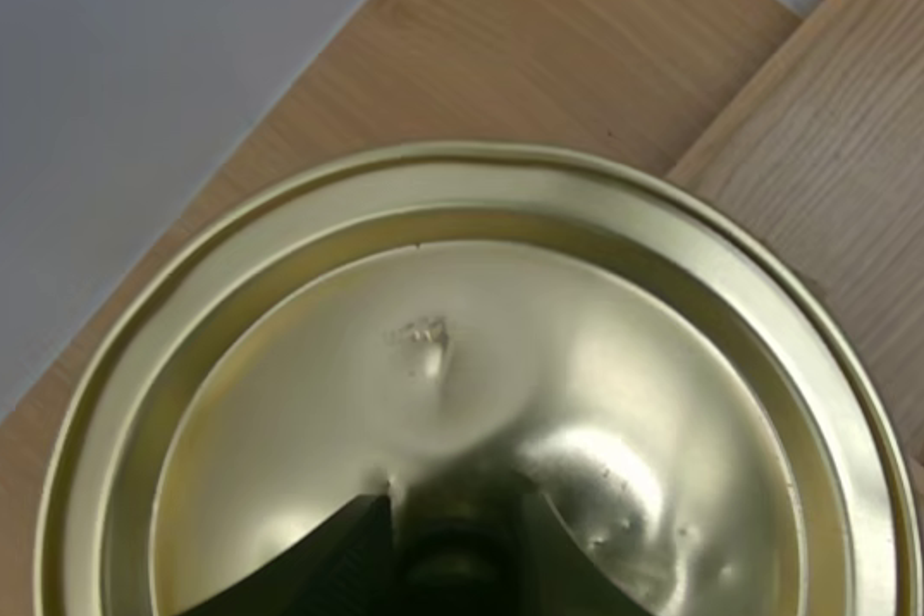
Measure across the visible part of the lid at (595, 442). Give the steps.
True size ≈ 16.4 cm
Edge pixels: (87, 376), (906, 483)
Size in pixels = √((906 - 87)² + (483 - 376)²) = 826 px
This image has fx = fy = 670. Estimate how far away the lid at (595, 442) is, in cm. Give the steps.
Distance = focal length · true size / size in pixels = 670 · 16.4 / 826 = 13.3 cm
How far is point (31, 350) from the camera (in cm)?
32.2
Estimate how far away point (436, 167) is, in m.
0.134
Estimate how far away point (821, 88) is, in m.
0.292
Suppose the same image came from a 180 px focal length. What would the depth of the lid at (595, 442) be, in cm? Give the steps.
Distance = focal length · true size / size in pixels = 180 · 16.4 / 826 = 3.6 cm
